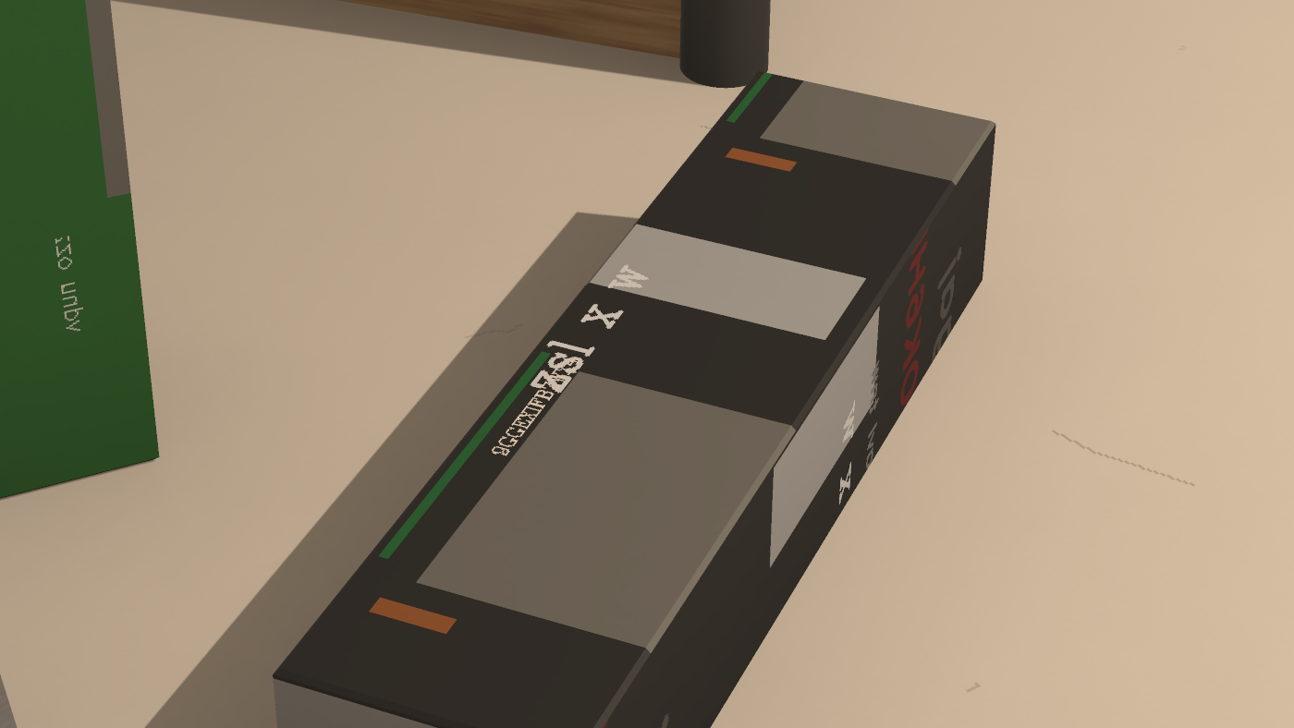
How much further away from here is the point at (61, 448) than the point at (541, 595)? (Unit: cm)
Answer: Depth difference is 7.7 centimeters.
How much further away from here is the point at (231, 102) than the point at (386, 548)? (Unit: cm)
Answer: Depth difference is 18.2 centimeters.
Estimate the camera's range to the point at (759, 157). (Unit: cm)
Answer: Somewhere near 54.7 centimeters.
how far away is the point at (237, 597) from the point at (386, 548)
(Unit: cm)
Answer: It comes to 5.7 centimeters.
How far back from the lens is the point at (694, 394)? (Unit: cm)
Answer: 48.6 centimeters or so.
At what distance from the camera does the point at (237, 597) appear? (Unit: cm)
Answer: Depth: 50.1 centimeters.
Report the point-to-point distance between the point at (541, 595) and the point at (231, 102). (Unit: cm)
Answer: Roughly 22.3 centimeters.
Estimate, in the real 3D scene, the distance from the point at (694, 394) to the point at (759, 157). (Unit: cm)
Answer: It comes to 7.5 centimeters.
